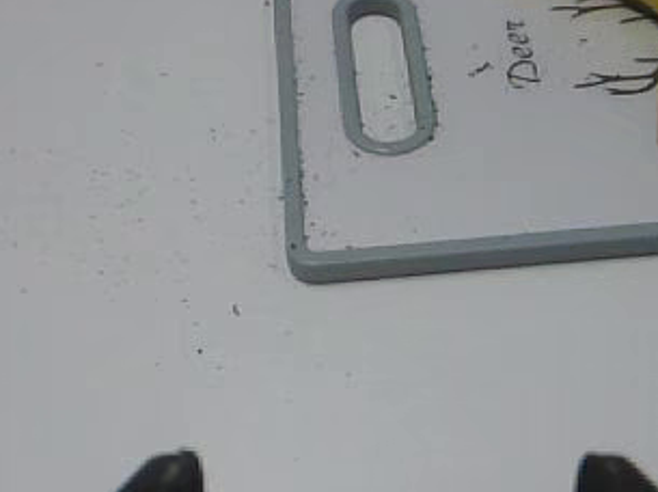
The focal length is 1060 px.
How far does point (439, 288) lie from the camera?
0.41 m

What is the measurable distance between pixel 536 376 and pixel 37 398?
18.3 cm

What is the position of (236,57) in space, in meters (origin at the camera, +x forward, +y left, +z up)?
(0.506, 0.044, 0.090)

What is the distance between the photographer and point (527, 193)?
430 mm

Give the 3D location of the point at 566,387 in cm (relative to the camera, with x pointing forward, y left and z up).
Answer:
(37.6, -8.5, -5.1)

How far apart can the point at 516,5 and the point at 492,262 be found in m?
0.15

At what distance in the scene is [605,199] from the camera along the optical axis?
0.42 meters

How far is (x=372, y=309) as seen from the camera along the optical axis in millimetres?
406

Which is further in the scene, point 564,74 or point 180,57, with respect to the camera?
point 180,57

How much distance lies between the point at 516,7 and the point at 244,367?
0.746 feet

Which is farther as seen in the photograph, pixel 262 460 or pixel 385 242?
pixel 385 242

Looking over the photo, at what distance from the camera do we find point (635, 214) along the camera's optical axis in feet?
1.37

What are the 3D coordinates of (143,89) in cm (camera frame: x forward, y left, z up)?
(49.8, 8.6, 7.3)

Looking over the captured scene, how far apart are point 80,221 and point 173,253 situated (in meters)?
0.05

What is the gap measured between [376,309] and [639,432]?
4.21 inches

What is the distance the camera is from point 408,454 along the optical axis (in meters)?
0.36

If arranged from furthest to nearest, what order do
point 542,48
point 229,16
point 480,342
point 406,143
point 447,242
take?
point 229,16, point 542,48, point 406,143, point 447,242, point 480,342

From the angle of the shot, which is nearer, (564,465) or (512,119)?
(564,465)

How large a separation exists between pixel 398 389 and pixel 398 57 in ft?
0.59

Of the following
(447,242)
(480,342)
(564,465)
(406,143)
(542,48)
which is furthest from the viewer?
(542,48)

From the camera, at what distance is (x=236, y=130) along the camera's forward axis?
0.47 m

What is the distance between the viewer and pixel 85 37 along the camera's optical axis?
526mm

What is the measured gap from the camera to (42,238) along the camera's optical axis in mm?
445
